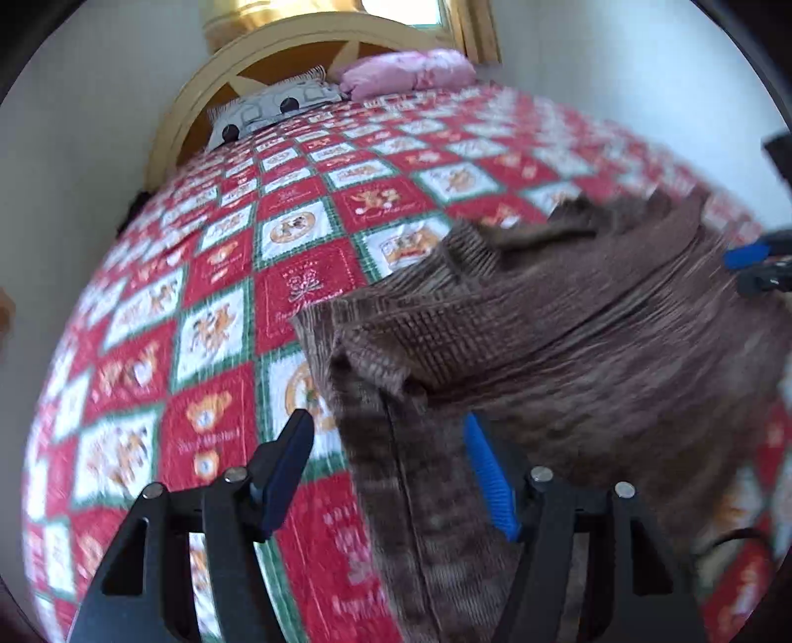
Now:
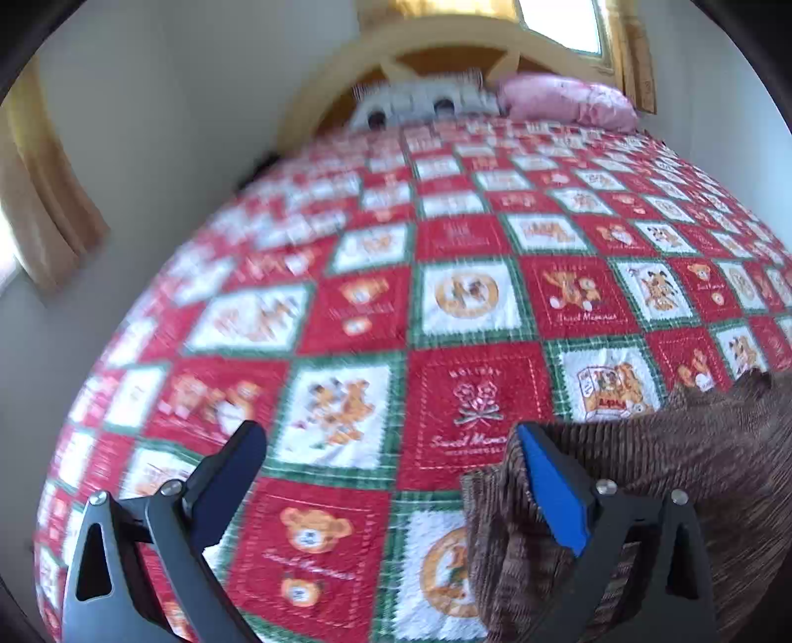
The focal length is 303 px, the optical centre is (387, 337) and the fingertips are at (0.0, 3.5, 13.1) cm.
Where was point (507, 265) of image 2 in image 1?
[322, 201]
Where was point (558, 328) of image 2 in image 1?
[361, 224]
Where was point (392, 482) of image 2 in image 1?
[253, 353]
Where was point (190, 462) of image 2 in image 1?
[120, 418]
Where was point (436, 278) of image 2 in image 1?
[271, 226]
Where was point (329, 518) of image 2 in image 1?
[216, 397]
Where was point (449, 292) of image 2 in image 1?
[279, 230]
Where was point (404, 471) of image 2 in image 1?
[259, 343]
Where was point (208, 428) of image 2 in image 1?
[128, 389]
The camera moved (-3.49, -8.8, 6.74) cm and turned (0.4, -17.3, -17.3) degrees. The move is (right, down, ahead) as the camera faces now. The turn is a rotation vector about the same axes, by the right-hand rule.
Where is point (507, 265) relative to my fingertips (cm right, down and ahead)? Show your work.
Same point in image 1: (322, 201)
Lens distortion: too large to triangulate
Estimated depth: about 24.7 cm
Right of the camera: about 10.6 cm
Down from the camera: about -6.4 cm
Offset = (right, down, depth) - fingertips = (10.6, -6.4, 24.7) - (0.0, 3.5, 13.1) = (10.6, -9.9, 11.6) cm
Between the fingers? no
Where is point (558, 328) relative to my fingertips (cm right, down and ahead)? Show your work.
Same point in image 1: (361, 224)
Lens distortion: too large to triangulate
Estimated depth: about 19.4 cm
Right of the camera: about 12.4 cm
Down from the camera: about -0.6 cm
Offset = (right, down, depth) - fingertips = (12.4, -0.6, 19.4) - (0.0, 3.5, 13.1) = (12.4, -4.1, 6.3) cm
Between the fingers? no
